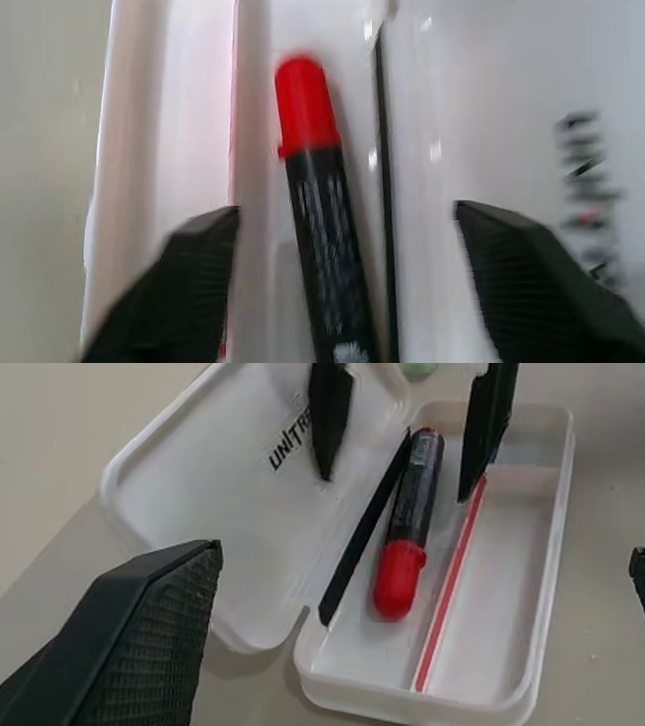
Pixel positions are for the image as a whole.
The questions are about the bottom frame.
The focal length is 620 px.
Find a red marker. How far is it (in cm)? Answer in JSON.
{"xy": [404, 525], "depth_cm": 26.5}
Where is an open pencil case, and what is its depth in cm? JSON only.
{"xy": [510, 665], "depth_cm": 22.2}
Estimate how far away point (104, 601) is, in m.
0.073
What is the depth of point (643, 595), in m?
0.100
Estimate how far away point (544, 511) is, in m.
0.277
